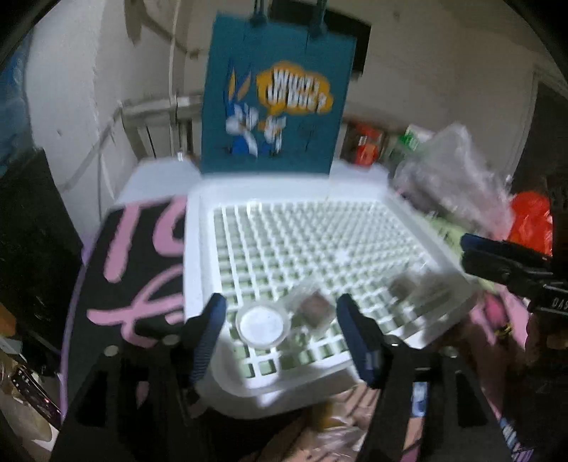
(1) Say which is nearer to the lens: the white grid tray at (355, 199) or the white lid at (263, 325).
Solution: Going with the white lid.
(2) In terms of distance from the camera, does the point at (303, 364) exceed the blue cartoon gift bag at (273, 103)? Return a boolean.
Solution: false
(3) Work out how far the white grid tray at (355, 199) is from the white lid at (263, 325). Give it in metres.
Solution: Straight line: 0.258 m.
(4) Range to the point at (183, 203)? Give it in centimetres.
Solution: It's about 27.6 cm away.
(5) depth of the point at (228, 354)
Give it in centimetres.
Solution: About 14.1 cm from the camera.
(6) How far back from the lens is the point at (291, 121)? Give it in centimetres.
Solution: I'd say 35.6 cm.
